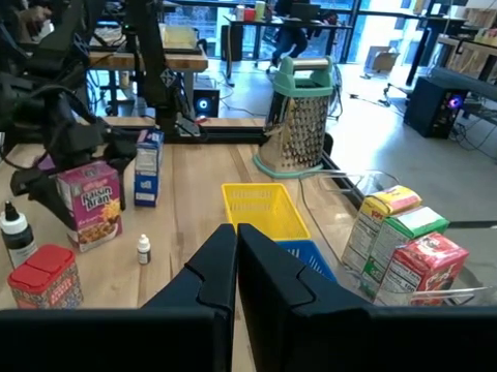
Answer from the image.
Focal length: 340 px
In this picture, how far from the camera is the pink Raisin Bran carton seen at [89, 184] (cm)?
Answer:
The camera is 47.3cm from the pink Raisin Bran carton seen at [89, 184].
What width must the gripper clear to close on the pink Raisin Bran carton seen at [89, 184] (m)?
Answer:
About 0.076m, judging by the image.
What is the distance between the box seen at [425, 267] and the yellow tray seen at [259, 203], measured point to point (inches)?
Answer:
It comes to 11.7in.
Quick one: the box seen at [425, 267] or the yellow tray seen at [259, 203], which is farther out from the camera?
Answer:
The yellow tray is the more distant one.
